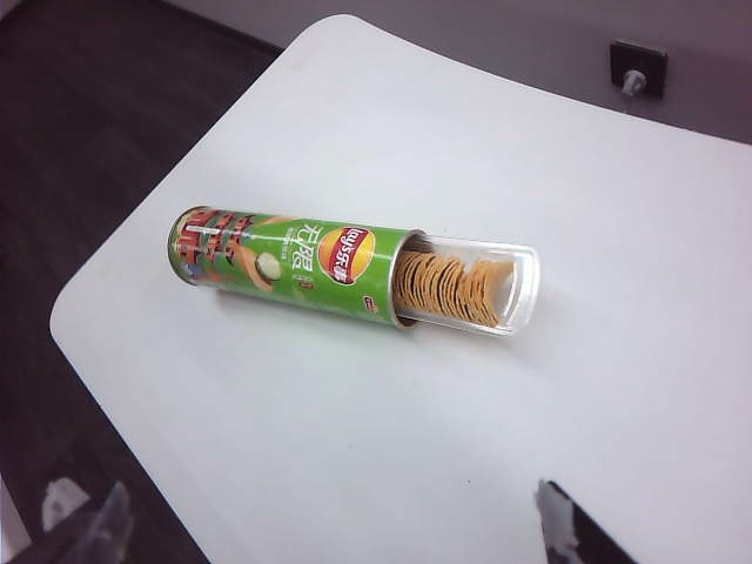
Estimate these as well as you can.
Prompt: What width must the gripper clear to close on the small dark wall fitting?
Response: 9 cm

Prompt: Camera distance of the small dark wall fitting?
Response: 84 cm

